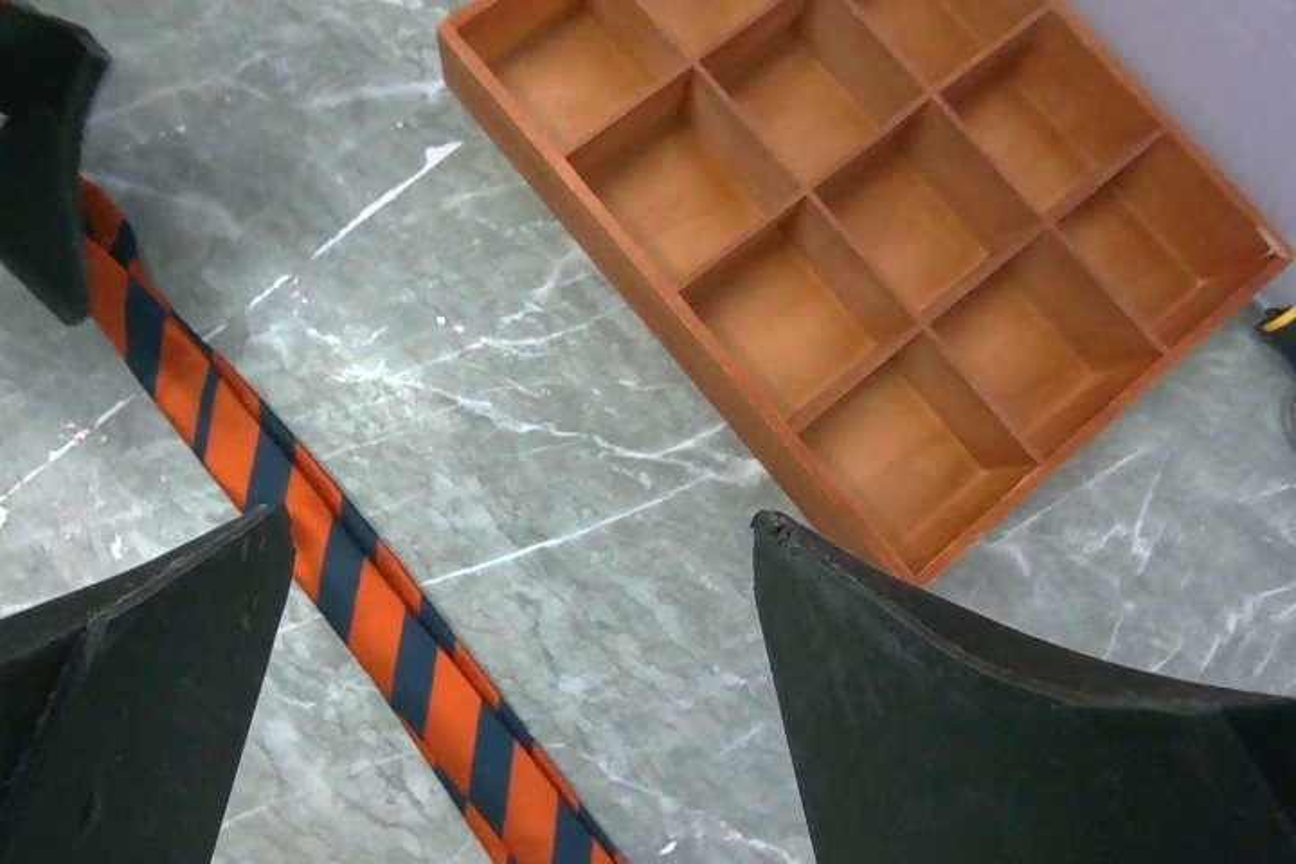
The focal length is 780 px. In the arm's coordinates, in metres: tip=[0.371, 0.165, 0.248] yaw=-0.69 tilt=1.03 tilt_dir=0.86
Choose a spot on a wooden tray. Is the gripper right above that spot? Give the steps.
Wooden tray: pixel (922, 238)
Going straight down, the gripper lands at: (521, 545)
Offset right in the image ≈ 0.212 m
Offset up in the image ≈ 0.162 m
Image right, in the arm's axes = (cos(yaw), sin(yaw)) = (cos(-0.69), sin(-0.69)) = (0.771, -0.637)
Image up, in the arm's axes = (-sin(yaw), cos(yaw)) = (0.637, 0.771)
Move = offset right × image right + offset up × image up = 0.212 × (0.771, -0.637) + 0.162 × (0.637, 0.771) = (0.267, -0.010) m
New position = tip + move = (0.371, 0.165) + (0.267, -0.010) = (0.638, 0.155) m
Length of the move = √(0.267² + (-0.010)²) = 0.267 m
Lined up (within 0.02 m)? 0.267 ≥ 0.02, so no
